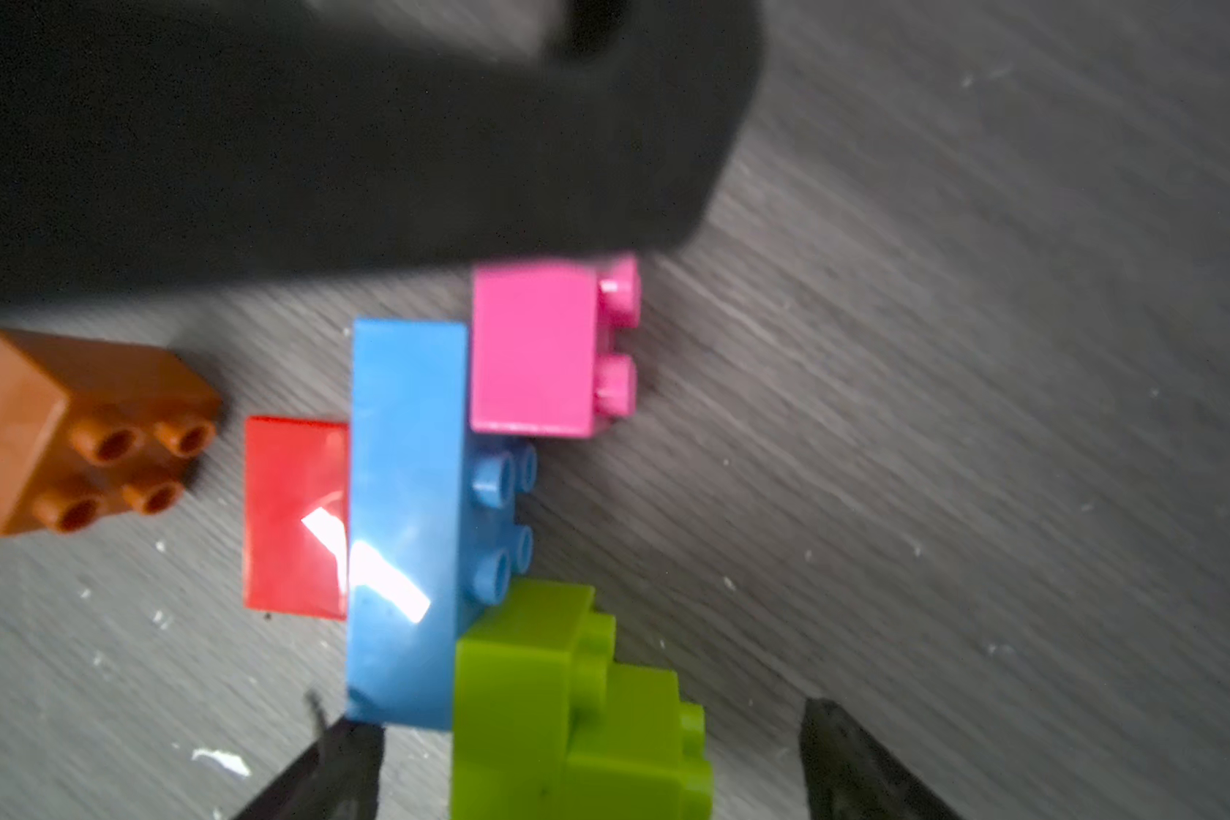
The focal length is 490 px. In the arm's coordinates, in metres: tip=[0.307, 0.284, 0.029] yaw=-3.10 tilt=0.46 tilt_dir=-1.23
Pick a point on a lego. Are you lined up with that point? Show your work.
Lego: pixel (82, 422)
Where the gripper would land: (624, 687)
Error right in the picture ≈ -0.095 m
Error up in the picture ≈ 0.053 m
Picture right, in the arm's axes = (cos(yaw), sin(yaw)) = (cos(-3.10), sin(-3.10)) = (-0.999, -0.042)
Picture up, in the arm's axes = (-sin(yaw), cos(yaw)) = (0.042, -0.999)
Move = error right × picture right + error up × picture up = -0.095 × (-0.999, -0.042) + 0.053 × (0.042, -0.999) = (0.097, -0.049) m
Target = tip + move = (0.307, 0.284) + (0.097, -0.049) = (0.404, 0.235) m
Length of the move = √(0.097² + (-0.049)²) = 0.109 m
Lined up (within 0.02 m)? 0.109 ≥ 0.02, so no
